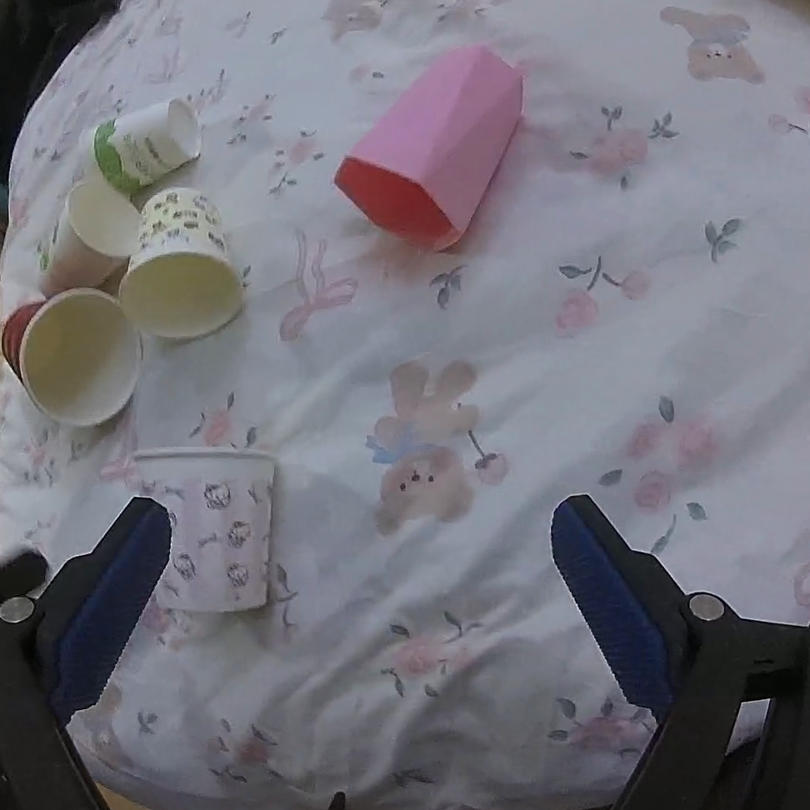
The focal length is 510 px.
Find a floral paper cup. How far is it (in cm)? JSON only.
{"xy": [183, 283], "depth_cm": 26.7}
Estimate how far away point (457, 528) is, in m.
0.196
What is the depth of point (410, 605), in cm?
19.3
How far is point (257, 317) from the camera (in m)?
0.287
